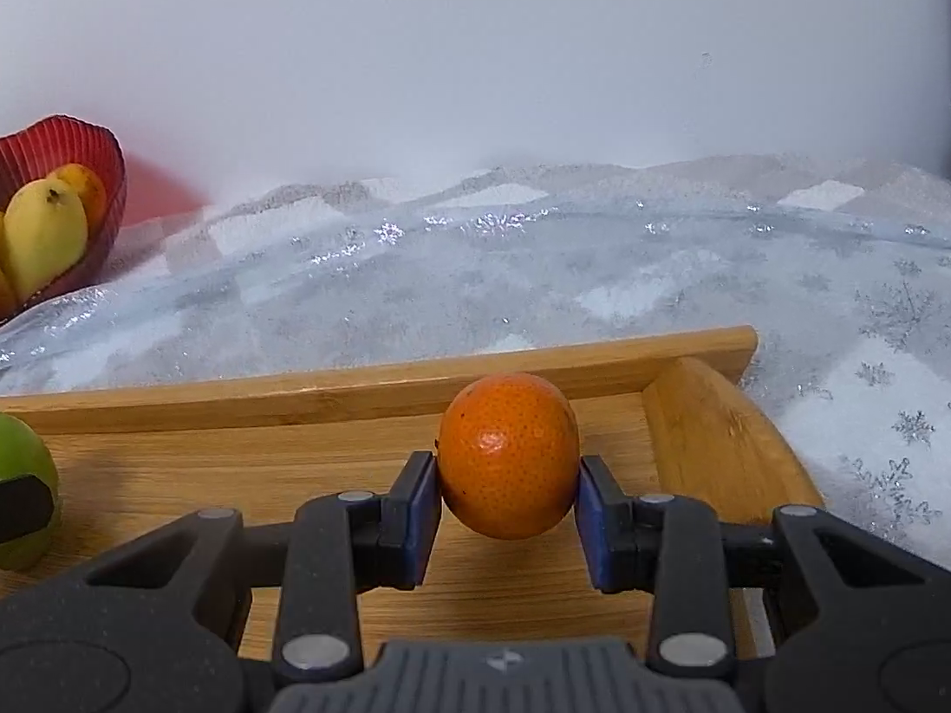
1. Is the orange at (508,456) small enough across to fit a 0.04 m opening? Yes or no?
yes
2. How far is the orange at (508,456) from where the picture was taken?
4.9 in from the camera.
